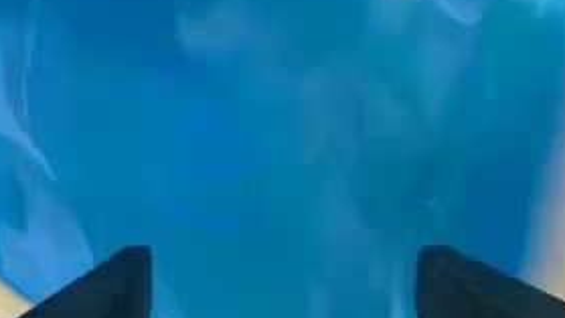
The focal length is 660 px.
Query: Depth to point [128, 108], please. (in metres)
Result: 0.181 metres
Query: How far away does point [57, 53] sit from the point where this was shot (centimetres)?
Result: 19.1 centimetres
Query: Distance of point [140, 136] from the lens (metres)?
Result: 0.181 metres
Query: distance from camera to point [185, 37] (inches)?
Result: 6.6 inches
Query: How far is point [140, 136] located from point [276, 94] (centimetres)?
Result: 4.6 centimetres
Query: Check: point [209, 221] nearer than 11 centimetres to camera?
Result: no
